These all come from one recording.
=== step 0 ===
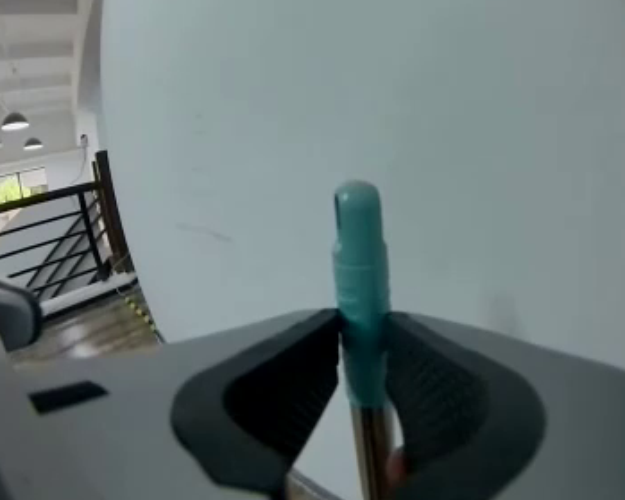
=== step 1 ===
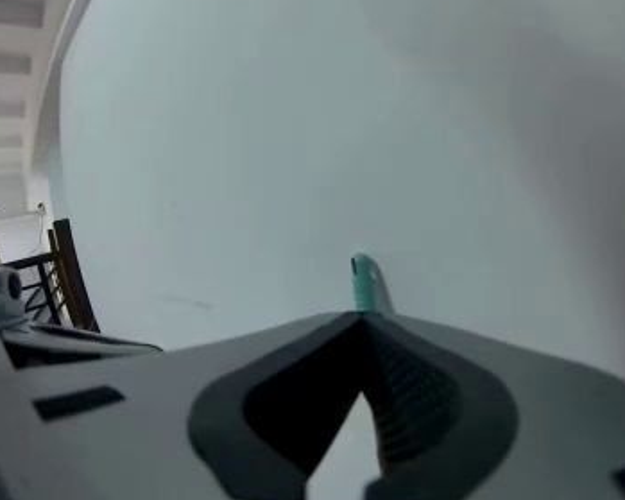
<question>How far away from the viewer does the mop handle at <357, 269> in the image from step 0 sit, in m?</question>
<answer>I'd estimate 0.110 metres.</answer>
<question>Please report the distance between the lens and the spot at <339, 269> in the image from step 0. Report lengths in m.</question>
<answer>It's about 0.114 metres away.</answer>
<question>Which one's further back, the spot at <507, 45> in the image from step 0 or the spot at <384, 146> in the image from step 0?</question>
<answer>The spot at <384, 146> in the image from step 0 is the more distant one.</answer>
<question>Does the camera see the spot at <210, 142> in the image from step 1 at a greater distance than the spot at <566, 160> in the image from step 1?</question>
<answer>yes</answer>
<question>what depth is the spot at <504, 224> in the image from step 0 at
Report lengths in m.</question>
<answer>I'd say 0.158 metres.</answer>
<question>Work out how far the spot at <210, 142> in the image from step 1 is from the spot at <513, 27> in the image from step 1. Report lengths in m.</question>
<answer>roughly 0.439 metres</answer>
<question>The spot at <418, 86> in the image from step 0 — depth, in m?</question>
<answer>0.159 metres or so.</answer>
